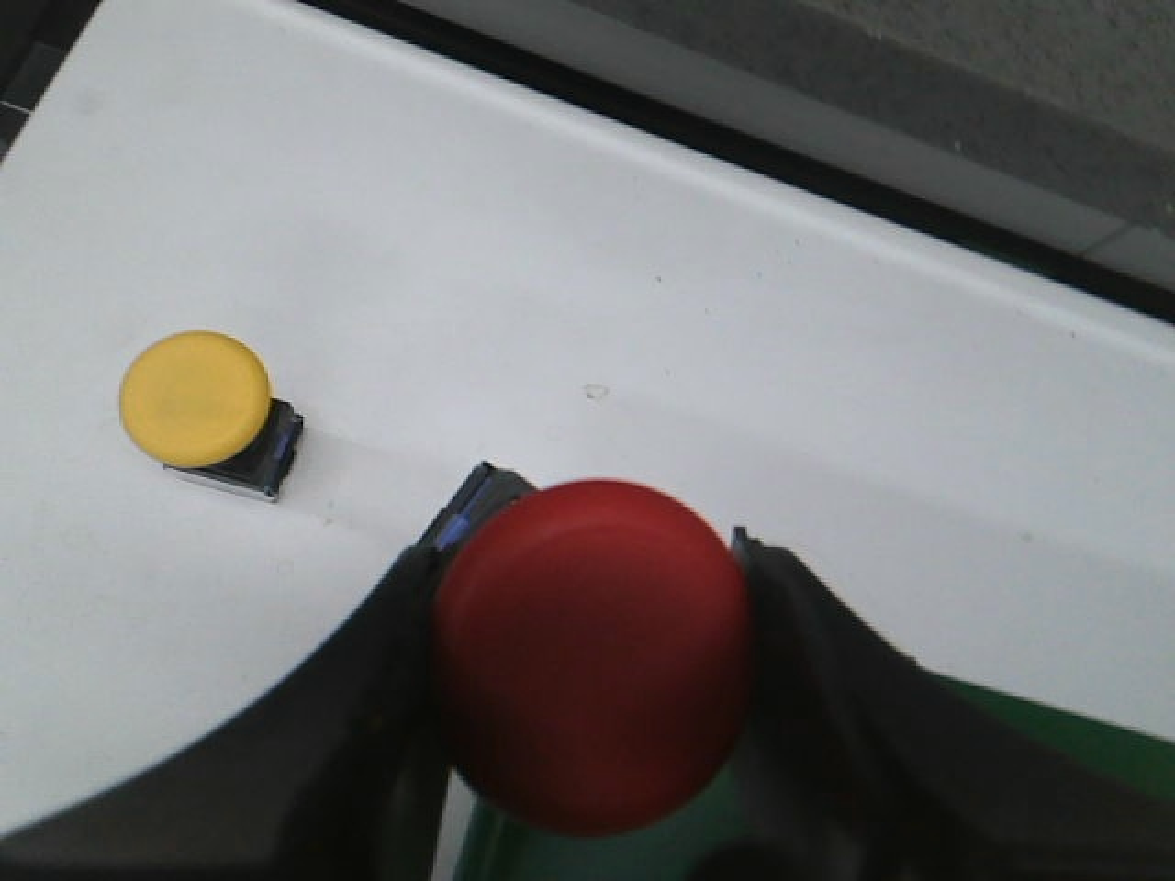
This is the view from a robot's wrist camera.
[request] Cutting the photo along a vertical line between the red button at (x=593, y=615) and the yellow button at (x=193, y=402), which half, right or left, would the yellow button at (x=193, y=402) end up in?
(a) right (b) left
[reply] (b)
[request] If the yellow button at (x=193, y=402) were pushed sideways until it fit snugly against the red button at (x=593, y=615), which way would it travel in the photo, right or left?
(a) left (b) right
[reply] (b)
